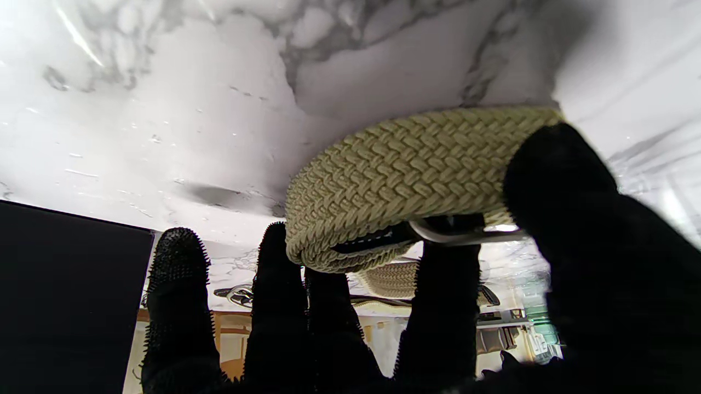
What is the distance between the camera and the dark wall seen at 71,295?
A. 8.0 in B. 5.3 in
B.
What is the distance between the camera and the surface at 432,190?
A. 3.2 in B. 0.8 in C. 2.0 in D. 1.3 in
A.
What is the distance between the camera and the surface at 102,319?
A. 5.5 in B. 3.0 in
A.
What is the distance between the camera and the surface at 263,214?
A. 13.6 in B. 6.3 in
B.
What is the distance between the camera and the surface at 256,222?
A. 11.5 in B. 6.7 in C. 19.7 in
B.
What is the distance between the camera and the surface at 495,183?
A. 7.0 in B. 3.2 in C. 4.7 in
B.
